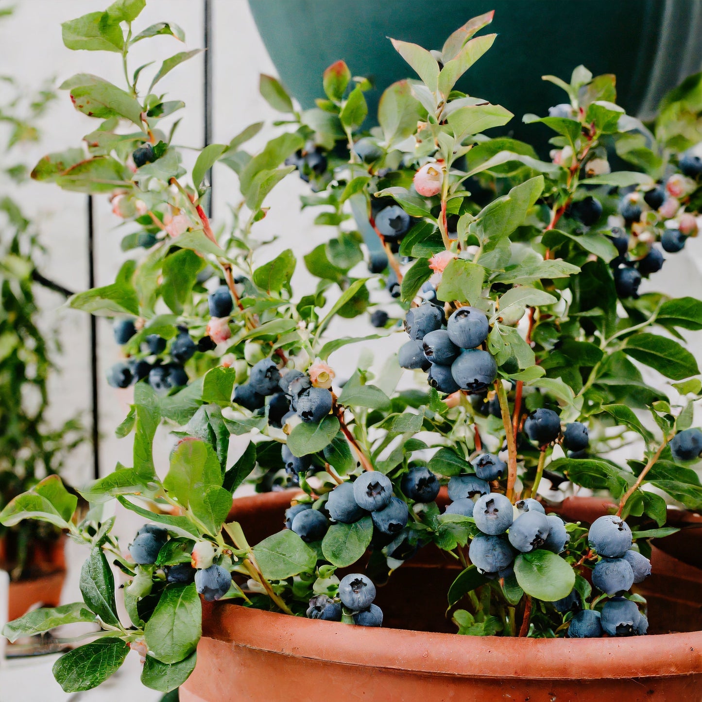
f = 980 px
Question: What's the real length of the green leaf at 102,98, longest dimension (centimetres)?
Answer: 3.3 cm.

Question: Determine the distance from the green leaf at 102,98 to the cluster of blueberries at 610,583. (Unit: centimetres)
Answer: 26.3 cm.

Question: To grasp the green leaf at 102,98, what opening width is needed (centimetres)?
Answer: 1.5 cm.

Question: Can you estimate how wide the cluster of blueberries at 610,583 actually is (centimetres)?
Answer: 3.2 cm.

